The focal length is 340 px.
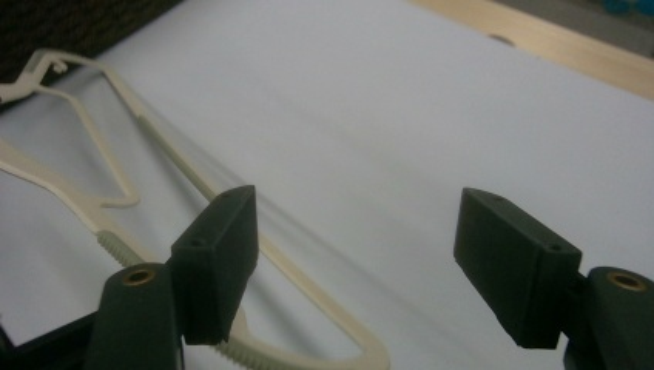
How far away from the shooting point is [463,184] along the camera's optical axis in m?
0.280

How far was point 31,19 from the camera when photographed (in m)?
0.321

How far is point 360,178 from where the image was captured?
286mm

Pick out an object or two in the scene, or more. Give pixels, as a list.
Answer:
- hanger [178, 165]

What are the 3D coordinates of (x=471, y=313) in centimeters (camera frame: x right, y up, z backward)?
(10.0, -8.9, -23.0)

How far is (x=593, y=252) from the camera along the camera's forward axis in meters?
0.247

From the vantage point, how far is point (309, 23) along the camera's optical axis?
0.389m

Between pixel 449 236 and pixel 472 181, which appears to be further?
pixel 472 181

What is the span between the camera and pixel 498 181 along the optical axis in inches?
11.01

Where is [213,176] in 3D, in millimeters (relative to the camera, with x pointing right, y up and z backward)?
(-98, 7, -292)

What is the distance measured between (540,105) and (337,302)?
26.6 cm

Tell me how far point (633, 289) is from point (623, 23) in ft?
5.909

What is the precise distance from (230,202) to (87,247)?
0.242m

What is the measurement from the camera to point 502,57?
0.352 m

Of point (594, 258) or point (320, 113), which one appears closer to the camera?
point (594, 258)

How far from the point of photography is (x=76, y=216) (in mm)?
275

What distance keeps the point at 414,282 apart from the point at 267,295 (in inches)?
4.18

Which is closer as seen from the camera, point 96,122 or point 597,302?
point 597,302
